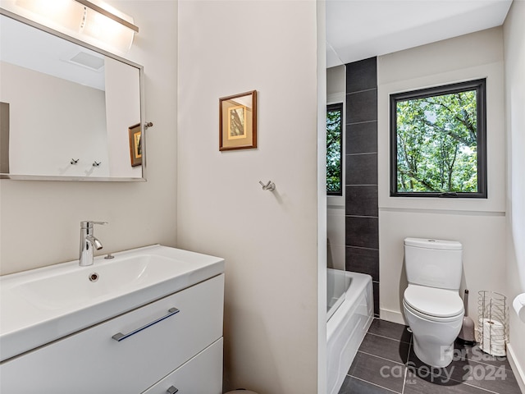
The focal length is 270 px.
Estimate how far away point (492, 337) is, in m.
2.02
